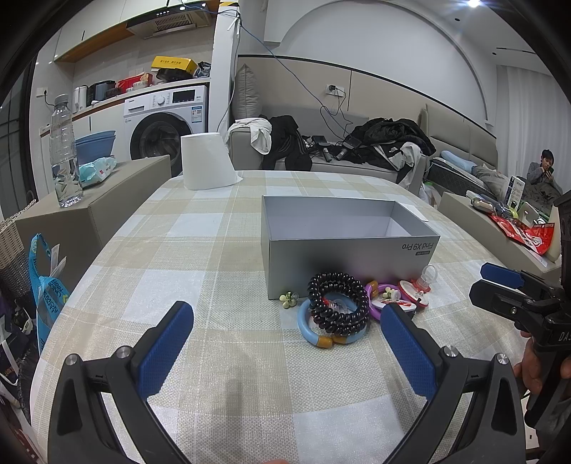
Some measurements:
Comparing point (337,82) with point (185,238), the object at greater depth is point (337,82).
Comparing point (405,144) with point (353,201), the object at greater depth is point (405,144).
Comparing point (165,75) with point (319,180), the object at greater depth is point (165,75).
The camera's distance to point (319,161) comes out to 1247 mm.
Measured in 3D, the distance from point (353,201) to point (185,238) is 227 mm.
The actual distance between point (405,144) and point (319,180) is close to 1137 mm.
